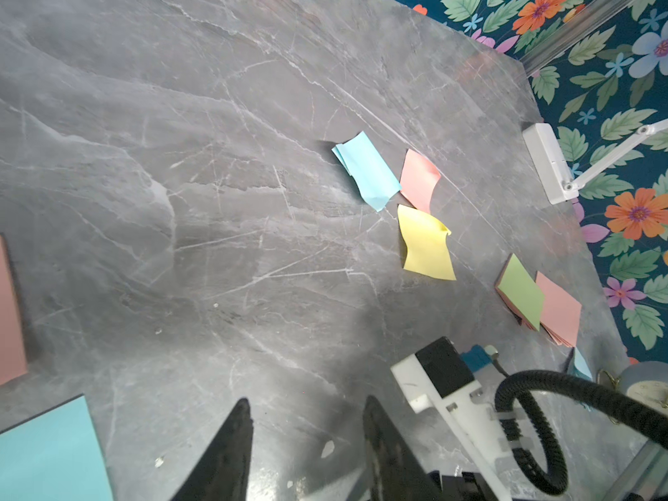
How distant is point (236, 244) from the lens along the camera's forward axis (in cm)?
22.0

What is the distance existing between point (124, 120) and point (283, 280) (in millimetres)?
166

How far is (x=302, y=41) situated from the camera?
1.051ft

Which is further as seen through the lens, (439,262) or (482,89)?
(482,89)

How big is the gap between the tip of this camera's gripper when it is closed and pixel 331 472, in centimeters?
16.2

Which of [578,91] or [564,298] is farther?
[578,91]

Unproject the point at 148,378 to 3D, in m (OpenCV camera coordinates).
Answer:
(-0.119, 0.076, 0.169)

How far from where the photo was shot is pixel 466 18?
52.6cm

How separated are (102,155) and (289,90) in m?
0.183

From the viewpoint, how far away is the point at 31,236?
0.155 m

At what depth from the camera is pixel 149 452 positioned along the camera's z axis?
160 mm

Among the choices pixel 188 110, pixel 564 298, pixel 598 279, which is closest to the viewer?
pixel 188 110

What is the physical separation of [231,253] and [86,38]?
188mm

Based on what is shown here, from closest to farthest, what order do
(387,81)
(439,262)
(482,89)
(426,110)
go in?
(439,262) < (387,81) < (426,110) < (482,89)

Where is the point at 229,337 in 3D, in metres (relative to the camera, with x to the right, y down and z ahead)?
(-0.077, 0.060, 0.200)

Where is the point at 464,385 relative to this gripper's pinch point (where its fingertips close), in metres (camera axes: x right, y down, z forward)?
(0.087, 0.027, 0.085)

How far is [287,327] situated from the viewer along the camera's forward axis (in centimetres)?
22.5

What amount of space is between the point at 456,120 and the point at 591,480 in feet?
1.624

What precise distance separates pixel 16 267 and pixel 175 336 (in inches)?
3.77

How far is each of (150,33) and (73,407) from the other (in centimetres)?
26.9

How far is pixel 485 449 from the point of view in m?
0.168

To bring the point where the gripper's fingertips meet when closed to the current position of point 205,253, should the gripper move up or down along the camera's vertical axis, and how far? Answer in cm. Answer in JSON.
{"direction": "up", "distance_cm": 4.9}

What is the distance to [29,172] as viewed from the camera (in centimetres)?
16.2

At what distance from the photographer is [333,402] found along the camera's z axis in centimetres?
22.9

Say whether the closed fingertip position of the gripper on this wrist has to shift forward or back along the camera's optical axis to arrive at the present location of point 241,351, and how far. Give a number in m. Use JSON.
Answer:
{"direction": "forward", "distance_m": 0.107}

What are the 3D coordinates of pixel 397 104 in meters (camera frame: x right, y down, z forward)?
(0.083, -0.183, 0.385)

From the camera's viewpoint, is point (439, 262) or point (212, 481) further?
point (439, 262)
